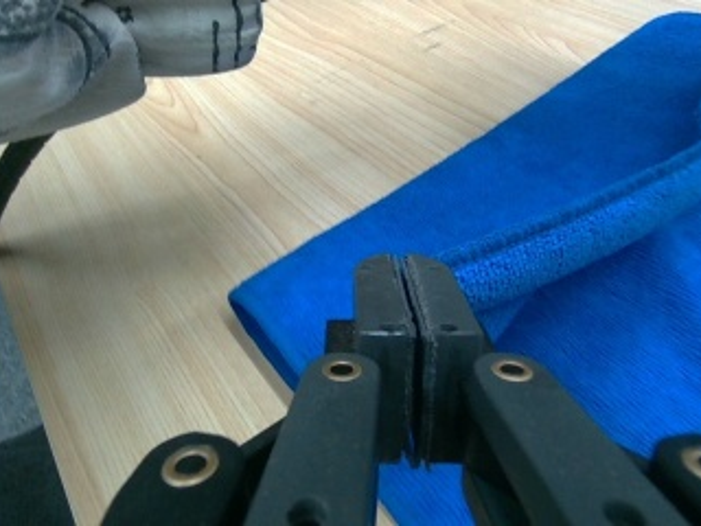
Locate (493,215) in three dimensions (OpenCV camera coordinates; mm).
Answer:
(67, -22, 222)

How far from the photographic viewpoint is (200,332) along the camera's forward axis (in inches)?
7.94

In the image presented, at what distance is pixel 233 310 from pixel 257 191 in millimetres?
79

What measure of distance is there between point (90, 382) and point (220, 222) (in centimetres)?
9.4

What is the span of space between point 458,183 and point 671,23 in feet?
0.659

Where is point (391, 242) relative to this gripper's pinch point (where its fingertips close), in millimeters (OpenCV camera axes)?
(8, -16, 106)

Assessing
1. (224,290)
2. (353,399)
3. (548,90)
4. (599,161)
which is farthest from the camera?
(548,90)

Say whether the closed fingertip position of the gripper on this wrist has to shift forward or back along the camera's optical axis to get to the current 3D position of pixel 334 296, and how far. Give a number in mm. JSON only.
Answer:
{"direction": "forward", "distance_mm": 85}

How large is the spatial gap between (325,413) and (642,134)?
25.7 cm

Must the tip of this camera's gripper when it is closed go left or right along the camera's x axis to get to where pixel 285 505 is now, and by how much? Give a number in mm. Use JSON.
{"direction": "left", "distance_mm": 17}

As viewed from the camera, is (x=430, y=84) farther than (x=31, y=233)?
Yes

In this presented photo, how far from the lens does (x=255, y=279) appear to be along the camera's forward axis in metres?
0.203

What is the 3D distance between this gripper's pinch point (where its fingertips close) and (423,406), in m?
0.038

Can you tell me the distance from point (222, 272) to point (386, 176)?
98 millimetres

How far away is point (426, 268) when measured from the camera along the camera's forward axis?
99 millimetres

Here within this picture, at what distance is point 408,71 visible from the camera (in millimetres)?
317

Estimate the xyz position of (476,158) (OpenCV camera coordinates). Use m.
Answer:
(0.066, -0.055, 0.250)

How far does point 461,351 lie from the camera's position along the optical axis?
75mm

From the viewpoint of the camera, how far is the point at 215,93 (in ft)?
1.069

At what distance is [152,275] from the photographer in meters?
0.226

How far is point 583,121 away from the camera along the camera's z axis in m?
0.259

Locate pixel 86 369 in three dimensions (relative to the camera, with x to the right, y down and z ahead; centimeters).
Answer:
(-10.9, 4.4, 19.6)

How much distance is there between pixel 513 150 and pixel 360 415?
0.733 feet

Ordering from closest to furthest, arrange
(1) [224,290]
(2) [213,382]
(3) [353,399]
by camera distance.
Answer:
(3) [353,399] < (2) [213,382] < (1) [224,290]

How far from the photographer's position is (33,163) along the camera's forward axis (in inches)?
11.62

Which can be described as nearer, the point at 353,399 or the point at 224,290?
the point at 353,399

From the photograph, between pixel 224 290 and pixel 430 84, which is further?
pixel 430 84
